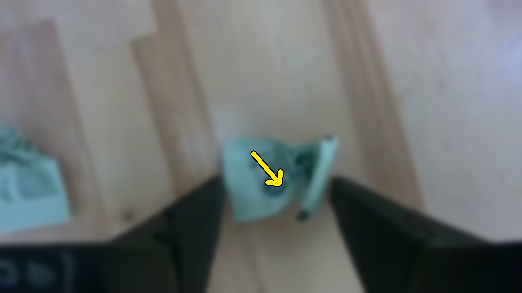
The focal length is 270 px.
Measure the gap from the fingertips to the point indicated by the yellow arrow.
5 mm.
